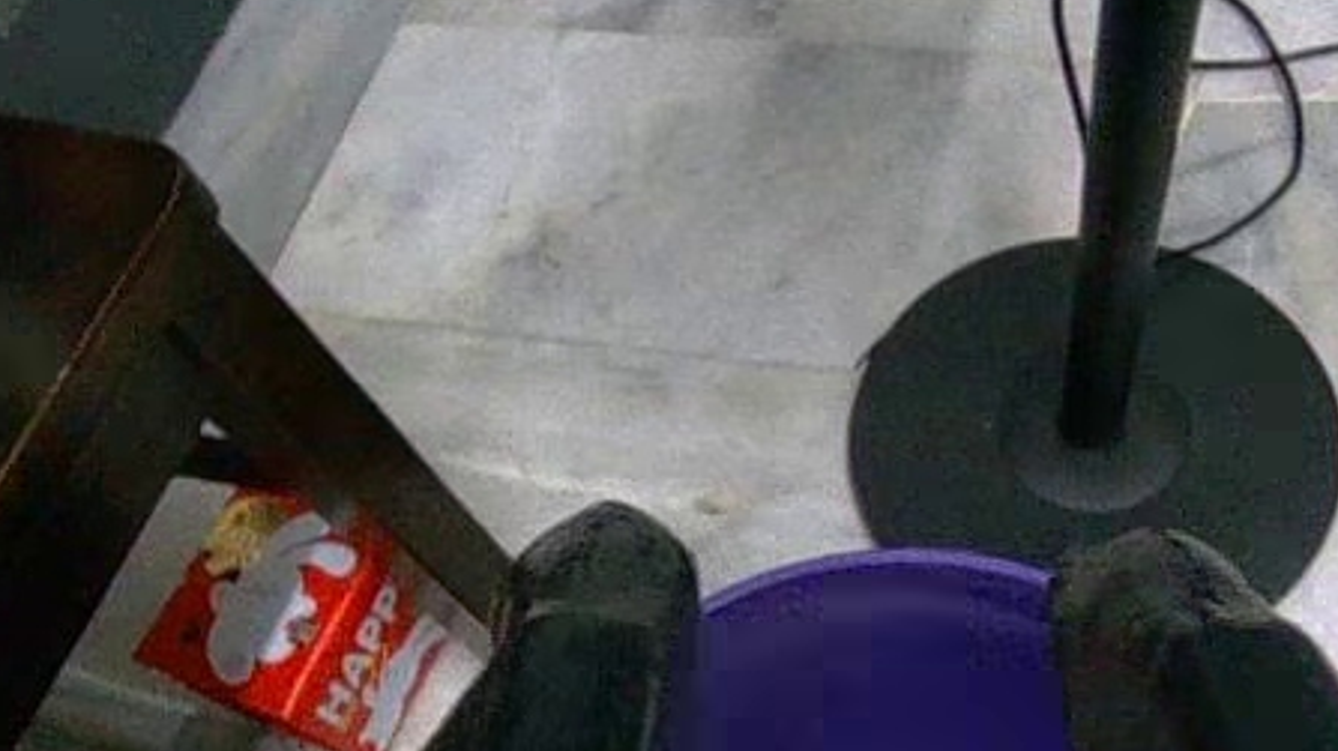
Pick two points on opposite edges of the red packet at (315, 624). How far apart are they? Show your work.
Actual size ~ 14.4 cm
Opposite edges: (195, 562), (421, 678)
Size in pixels = sqrt((421 - 195)**2 + (678 - 562)**2) = 254 px
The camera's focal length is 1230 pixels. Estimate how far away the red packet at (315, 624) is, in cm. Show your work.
Distance = focal length * actual size / size in pixels = 1230 * 14.4 / 254 = 69.7 cm
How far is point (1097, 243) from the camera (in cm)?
58.2
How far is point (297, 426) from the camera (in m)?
0.46
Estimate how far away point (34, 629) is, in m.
0.36
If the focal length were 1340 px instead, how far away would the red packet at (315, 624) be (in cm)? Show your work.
Distance = focal length * actual size / size in pixels = 1340 * 14.4 / 254 = 76.0 cm
